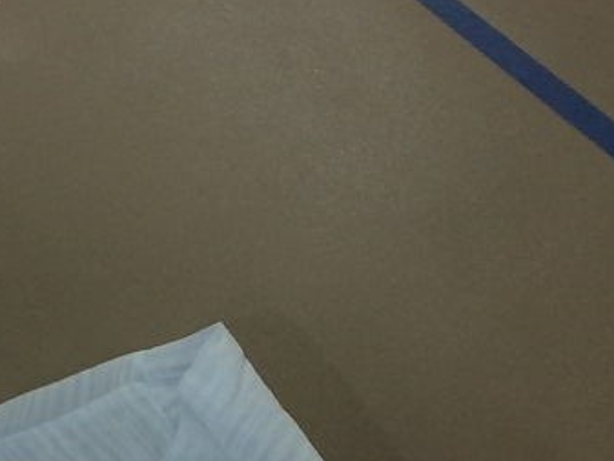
What's the distance from my viewpoint to the spot at 585,234? A rough figure will do.
28 centimetres
Check whether the distance from the camera to the spot at 59,102 is below 15 centimetres.
no
Please determine how far apart the spot at 450,225 and the spot at 257,368 are. A rough figure will do.
8 centimetres
What depth would a depth sensor at the camera report for the spot at 399,257? A rough figure will do.
29 centimetres
Camera-to-spot at 257,368 range? A rough figure will do.
29 centimetres
